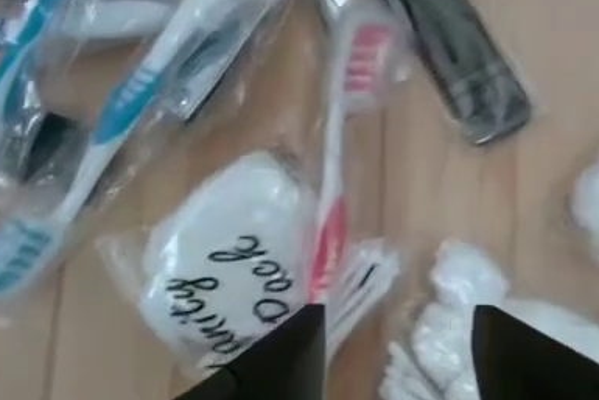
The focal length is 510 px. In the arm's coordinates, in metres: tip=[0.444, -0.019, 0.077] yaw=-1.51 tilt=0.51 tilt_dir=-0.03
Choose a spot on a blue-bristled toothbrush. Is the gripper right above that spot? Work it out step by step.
Blue-bristled toothbrush: pixel (21, 249)
Where the gripper would land: (370, 320)
Gap right in the image ≈ -0.127 m
Gap up in the image ≈ 0.025 m
Image right, in the arm's axes = (cos(yaw), sin(yaw)) = (cos(-1.51), sin(-1.51)) = (0.061, -0.998)
Image up, in the arm's axes = (-sin(yaw), cos(yaw)) = (0.998, 0.061)
Move = gap right · image right + gap up · image up = -0.127 · (0.061, -0.998) + 0.025 · (0.998, 0.061) = (0.017, 0.128) m
Target = tip + move = (0.444, -0.019) + (0.017, 0.128) = (0.461, 0.109) m
Distance to move = √(0.017² + 0.128²) = 0.129 m
Lined up (within 0.02 m)? 0.129 ≥ 0.02, so no
